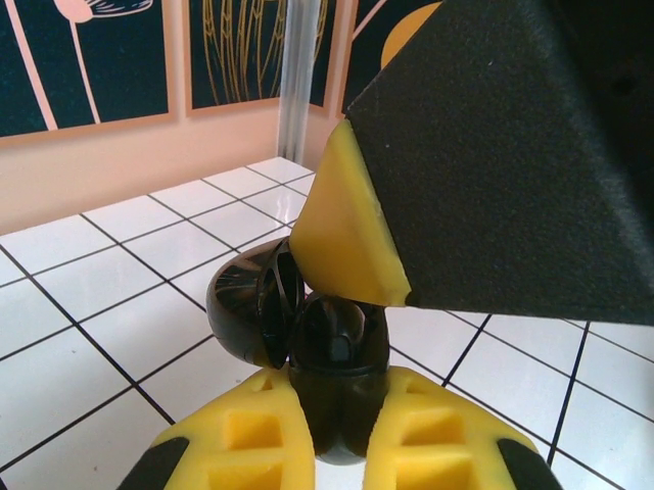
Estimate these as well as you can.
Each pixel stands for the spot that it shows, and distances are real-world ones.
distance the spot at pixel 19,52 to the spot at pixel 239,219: 31.1 centimeters
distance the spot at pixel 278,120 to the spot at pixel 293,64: 11.1 centimeters
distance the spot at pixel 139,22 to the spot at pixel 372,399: 60.1 centimeters
